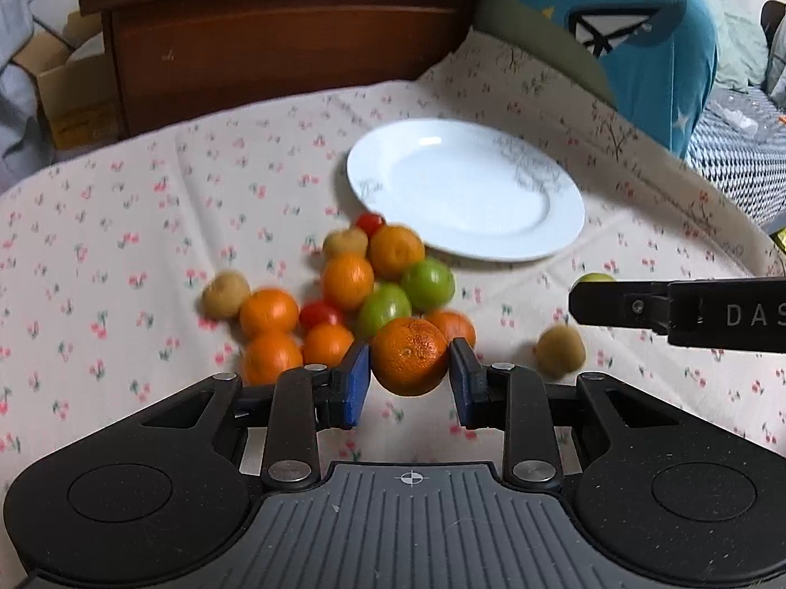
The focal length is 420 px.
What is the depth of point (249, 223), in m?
0.286
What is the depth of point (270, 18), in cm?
38.8
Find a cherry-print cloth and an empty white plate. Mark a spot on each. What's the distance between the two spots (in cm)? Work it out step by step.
Cherry-print cloth: pixel (104, 265), depth ≈ 23.3 cm
Empty white plate: pixel (552, 226), depth ≈ 31.6 cm
Gap across the image ≈ 32.5 cm
Depth gap = 31.6 - 23.3 = 8.3 cm
Distance = √(gap across the image² + depth gap²) = √(32.5² + 8.3²) = 33.5 cm
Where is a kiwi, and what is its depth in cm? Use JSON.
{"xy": [560, 350], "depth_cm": 21.3}
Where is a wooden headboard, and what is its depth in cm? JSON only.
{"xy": [283, 29], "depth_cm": 40.5}
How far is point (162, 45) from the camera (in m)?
0.348
